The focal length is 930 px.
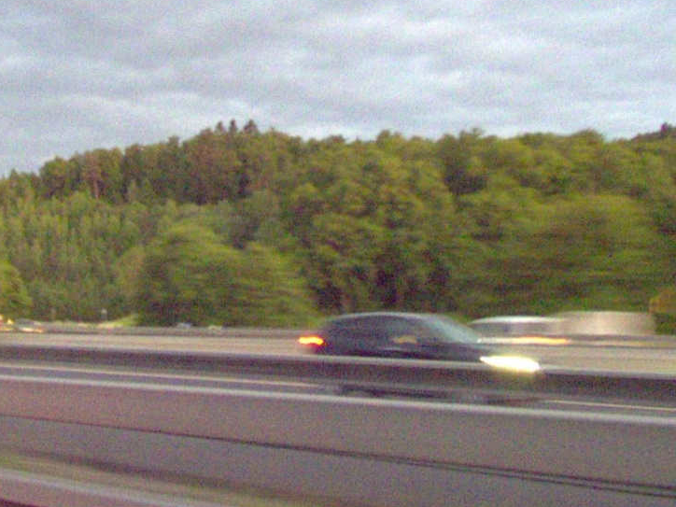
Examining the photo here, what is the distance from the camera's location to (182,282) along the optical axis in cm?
7488

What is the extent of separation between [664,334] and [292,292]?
109 feet

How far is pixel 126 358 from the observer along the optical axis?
728 cm

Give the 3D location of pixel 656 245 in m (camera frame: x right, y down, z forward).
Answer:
(17.90, -0.38, 57.67)

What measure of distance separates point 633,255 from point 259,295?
26747mm

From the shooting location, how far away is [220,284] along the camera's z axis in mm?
72627

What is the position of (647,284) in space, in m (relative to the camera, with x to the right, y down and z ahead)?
(16.72, 1.74, 55.36)

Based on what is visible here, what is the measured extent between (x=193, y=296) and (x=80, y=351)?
6654 centimetres

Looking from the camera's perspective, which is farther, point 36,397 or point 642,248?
point 642,248

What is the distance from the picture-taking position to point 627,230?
57.1 m

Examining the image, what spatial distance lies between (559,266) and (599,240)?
2.57 metres

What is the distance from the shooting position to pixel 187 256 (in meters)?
74.7

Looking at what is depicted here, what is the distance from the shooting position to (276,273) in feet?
236

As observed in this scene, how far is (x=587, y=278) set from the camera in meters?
59.1

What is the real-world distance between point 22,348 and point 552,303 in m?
51.5

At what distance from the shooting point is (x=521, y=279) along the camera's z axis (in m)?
59.4

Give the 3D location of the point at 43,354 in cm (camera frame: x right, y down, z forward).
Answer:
(-267, 89, 813)

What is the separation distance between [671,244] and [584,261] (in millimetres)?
5147

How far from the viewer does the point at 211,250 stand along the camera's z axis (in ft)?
254
